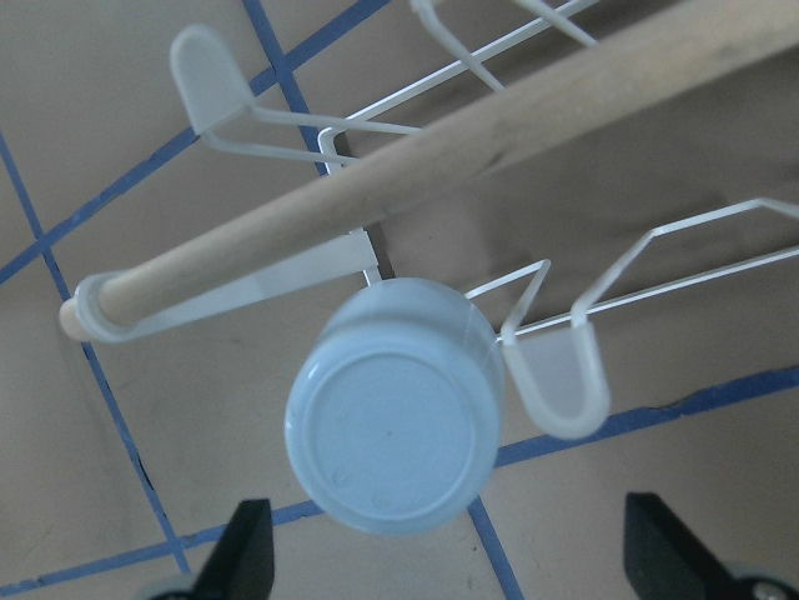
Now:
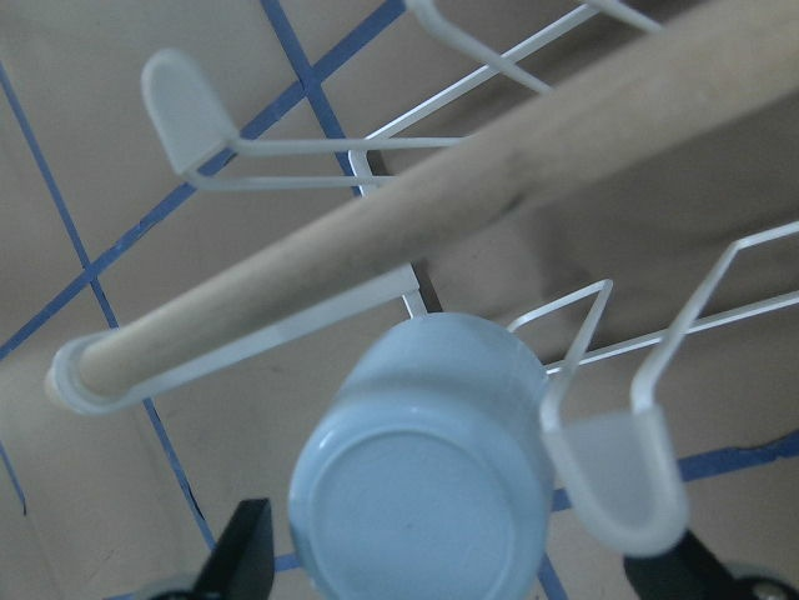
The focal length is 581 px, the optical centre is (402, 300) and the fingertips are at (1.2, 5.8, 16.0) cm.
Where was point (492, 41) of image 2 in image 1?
[465, 42]
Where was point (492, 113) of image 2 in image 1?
[452, 107]
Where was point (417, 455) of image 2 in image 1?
[396, 374]
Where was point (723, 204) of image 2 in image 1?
[643, 198]
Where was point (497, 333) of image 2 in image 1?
[454, 294]
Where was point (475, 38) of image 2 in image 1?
[455, 37]
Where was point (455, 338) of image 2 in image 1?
[419, 292]
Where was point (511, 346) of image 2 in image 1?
[466, 305]
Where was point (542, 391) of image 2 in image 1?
[493, 340]
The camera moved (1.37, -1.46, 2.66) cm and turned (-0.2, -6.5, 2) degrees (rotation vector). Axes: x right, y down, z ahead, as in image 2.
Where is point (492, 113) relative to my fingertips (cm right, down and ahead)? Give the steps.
Match in image 1: (452, 107)
Lens distortion: small
Corrected for the turn = (452, 107) rotated by (0.2, 6.5, -2) degrees = (512, 99)
Shift in x = 512 - 492 = 20 px
Pixels from centre = 512 - 402 = 110 px
Depth = (focal length * move right - pixels from centre * move ahead) / shift = (581 * 1.37 - 110 * 2.66) / 20 = (795.97 - 292.6) / 20 = 503.37 / 20 = 25.2 cm
Right of the camera = (x - centre x) * depth / focal length = (492 - 402) * 25.2 / 581 = 3.9 cm
Down from the camera = (y - centre y) * depth / focal length = (113 - 300) * 25.2 / 581 = -8.1 cm
Offset = (right, down, depth) - fingertips = (3.9, -8.1, 25.2) - (1.2, 5.8, 16.0) = (2.7, -13.9, 9.2) cm
Would the fingertips close on that exact spot? no
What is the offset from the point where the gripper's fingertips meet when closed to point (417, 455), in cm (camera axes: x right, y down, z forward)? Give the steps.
Match in image 1: (396, 374)
Lens distortion: small
Corrected for the turn = (396, 374) rotated by (0.2, 6.5, -2) degrees = (465, 371)
Shift in y = 371 - 455 = -84 px
Pixels from centre = 371 - 300 = 71 px
Depth = (focal length * move down - pixels from centre * move ahead) / shift = (581 * (-1.46) - 71 * 2.66) / (-84) = (-848.26 - 188.86) / (-84) = -1037.12 / (-84) = 12.3 cm
Right of the camera = (x - centre x) * depth / focal length = (417 - 402) * 12.3 / 581 = 0.3 cm
Down from the camera = (y - centre y) * depth / focal length = (455 - 300) * 12.3 / 581 = 3.3 cm
Offset = (right, down, depth) - fingertips = (0.3, 3.3, 12.3) - (1.2, 5.8, 16.0) = (-0.9, -2.5, -3.7) cm
Would the fingertips close on that exact spot? no
